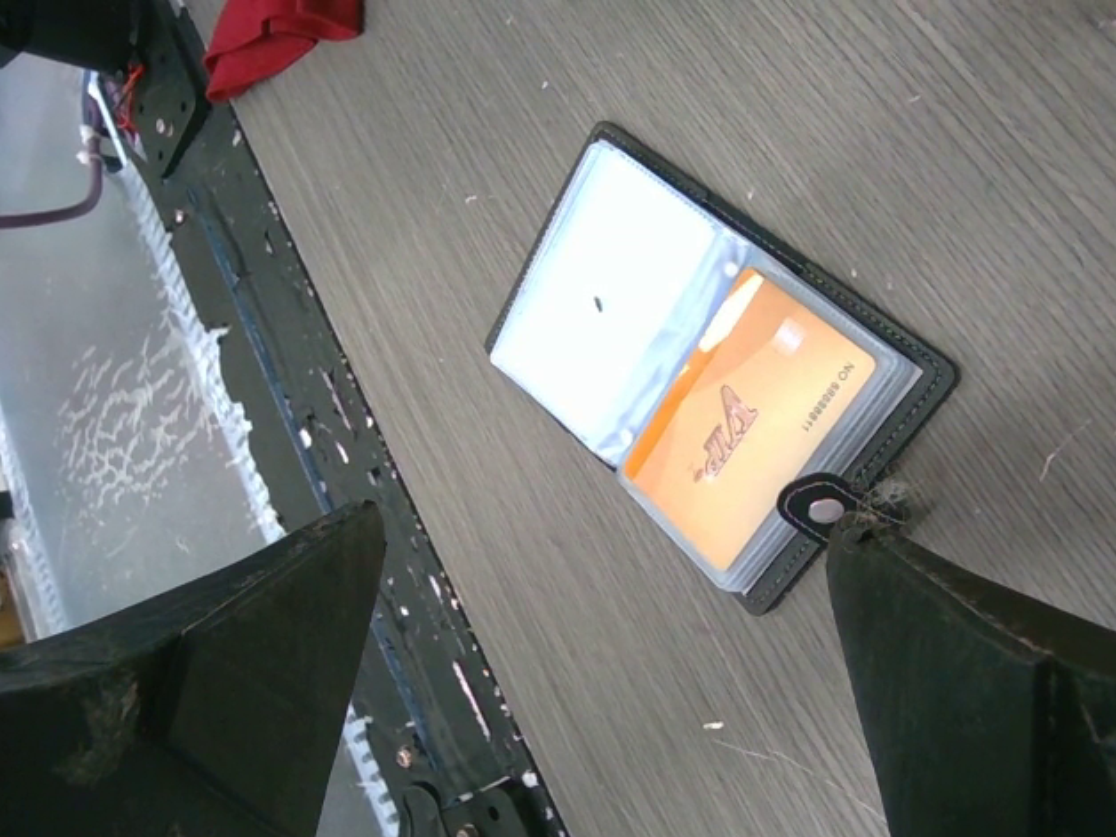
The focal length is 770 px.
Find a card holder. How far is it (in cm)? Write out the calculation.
Position in the image: (711, 363)
Edges: (616, 475), (784, 243)
Apparent size = sqrt((784 - 616)^2 + (475 - 243)^2) = 286 px
Real size ≈ 9.8 cm
Distance = focal length * real size / apparent size = 770 * 9.8 / 286 = 26.4 cm
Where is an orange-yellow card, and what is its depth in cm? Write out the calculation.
Position in the image: (773, 374)
Edges: (667, 514), (813, 315)
Apparent size = sqrt((813 - 667)^2 + (514 - 315)^2) = 247 px
Real size ≈ 8.3 cm
Distance = focal length * real size / apparent size = 770 * 8.3 / 247 = 25.9 cm
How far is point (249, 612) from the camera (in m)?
0.10
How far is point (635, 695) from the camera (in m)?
0.30
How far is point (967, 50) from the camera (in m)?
0.21
